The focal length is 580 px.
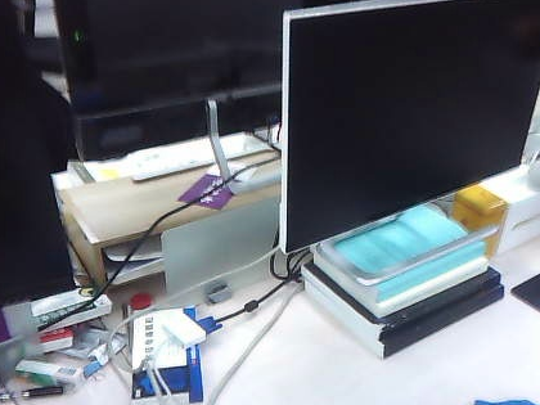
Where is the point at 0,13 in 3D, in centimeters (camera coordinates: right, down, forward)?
(-20.8, -14.6, 48.0)

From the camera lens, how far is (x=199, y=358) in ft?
2.800

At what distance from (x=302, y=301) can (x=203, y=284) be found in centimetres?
17.3

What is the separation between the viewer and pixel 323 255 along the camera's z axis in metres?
0.964

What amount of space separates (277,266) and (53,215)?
0.541m

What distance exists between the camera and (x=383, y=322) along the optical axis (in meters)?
0.881

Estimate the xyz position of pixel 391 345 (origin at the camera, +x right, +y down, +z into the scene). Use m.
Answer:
(0.187, 0.220, 0.877)

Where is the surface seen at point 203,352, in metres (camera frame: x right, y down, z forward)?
(-0.102, 0.231, 0.890)

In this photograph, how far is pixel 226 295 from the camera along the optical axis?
1005 mm

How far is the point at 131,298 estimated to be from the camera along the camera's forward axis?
97.4 centimetres

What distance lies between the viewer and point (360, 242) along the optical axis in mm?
989

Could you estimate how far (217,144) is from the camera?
1056 millimetres

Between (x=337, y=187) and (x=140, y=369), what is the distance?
38.0 centimetres

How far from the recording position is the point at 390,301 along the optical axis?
2.935 ft

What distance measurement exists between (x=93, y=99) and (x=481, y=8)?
58.9 centimetres

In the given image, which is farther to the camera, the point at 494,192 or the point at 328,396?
the point at 494,192

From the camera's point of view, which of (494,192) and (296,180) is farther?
(494,192)

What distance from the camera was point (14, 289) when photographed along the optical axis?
0.592 meters

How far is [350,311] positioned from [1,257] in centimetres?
53.1

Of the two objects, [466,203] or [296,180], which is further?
[466,203]

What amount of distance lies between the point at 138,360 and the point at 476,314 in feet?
1.841
